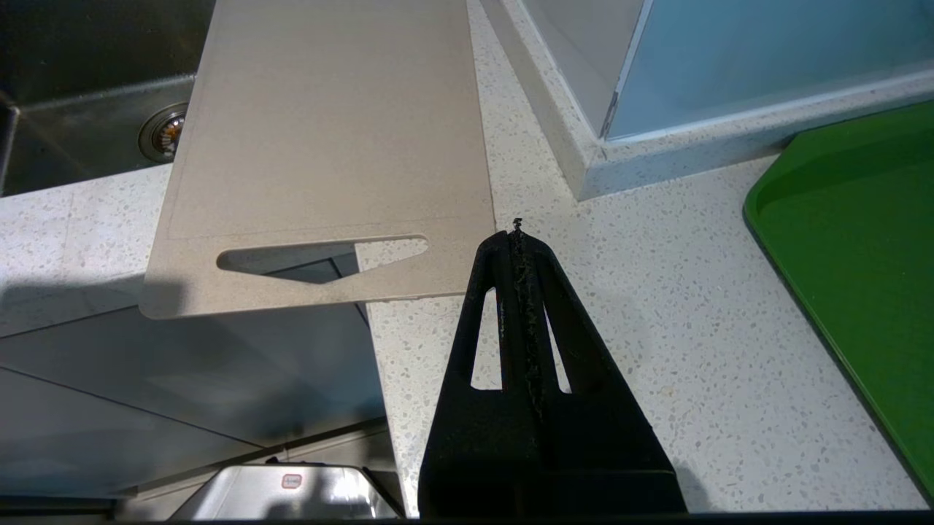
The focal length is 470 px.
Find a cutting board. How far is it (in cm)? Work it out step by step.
Pixel: (332, 155)
Endpoints: (176, 160), (482, 135)
Span in the image = √((482 - 176)² + (160 - 135)²) = 307 px
Real span ≈ 25.4 cm
Distance from the camera = focal length × real span / span in the image = 470 × 25.4 / 307 = 38.9 cm
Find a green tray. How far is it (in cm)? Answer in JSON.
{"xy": [838, 212], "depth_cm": 35.9}
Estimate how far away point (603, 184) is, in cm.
35.4
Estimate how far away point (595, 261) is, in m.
0.341
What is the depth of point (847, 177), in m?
0.370
